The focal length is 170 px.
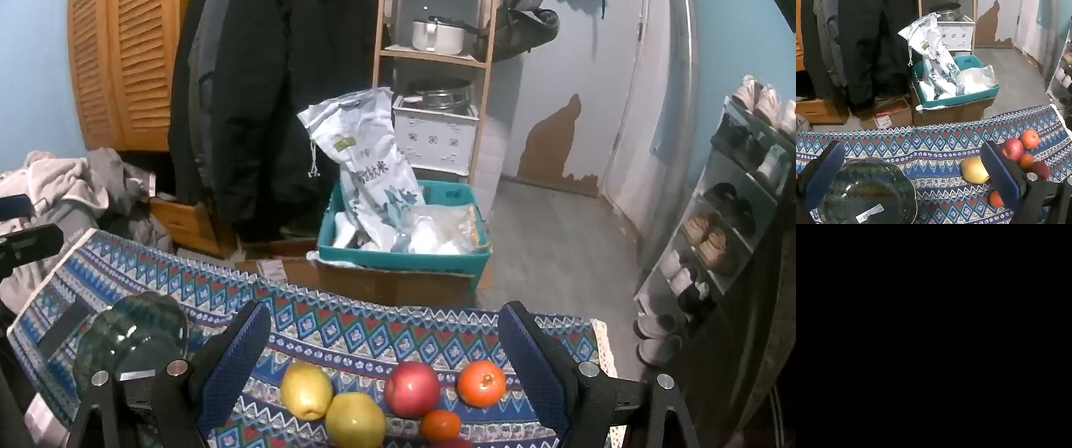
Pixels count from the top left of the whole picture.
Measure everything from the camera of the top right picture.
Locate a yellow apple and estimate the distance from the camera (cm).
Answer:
(974, 170), 37.2 cm

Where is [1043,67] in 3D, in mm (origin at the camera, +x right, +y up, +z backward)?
(1170, 421, -1410)

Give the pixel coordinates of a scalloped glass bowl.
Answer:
(867,204)

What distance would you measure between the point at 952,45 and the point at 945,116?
1.272 feet

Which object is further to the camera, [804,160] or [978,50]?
[978,50]

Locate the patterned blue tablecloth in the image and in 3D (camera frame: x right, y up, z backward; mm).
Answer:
(934, 148), at (2, -104, -452)

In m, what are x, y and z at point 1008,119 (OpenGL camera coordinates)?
(0.259, -0.030, -0.530)

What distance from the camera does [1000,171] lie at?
3.45 inches

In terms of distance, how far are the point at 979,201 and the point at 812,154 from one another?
0.500 metres

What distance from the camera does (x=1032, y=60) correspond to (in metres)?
1.613

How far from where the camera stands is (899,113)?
32.87 inches

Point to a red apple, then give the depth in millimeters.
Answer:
(1011, 148), 406 millimeters

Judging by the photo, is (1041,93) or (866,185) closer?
(866,185)

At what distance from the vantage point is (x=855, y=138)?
454 millimetres

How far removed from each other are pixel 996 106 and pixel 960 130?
0.751m

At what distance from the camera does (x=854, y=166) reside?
0.373 meters

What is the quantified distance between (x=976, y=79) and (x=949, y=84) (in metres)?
0.127

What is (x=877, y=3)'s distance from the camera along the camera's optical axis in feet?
1.523

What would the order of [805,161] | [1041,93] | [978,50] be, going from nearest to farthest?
[805,161]
[1041,93]
[978,50]

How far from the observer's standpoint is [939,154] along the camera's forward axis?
17.51 inches

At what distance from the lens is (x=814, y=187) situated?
2.35 inches
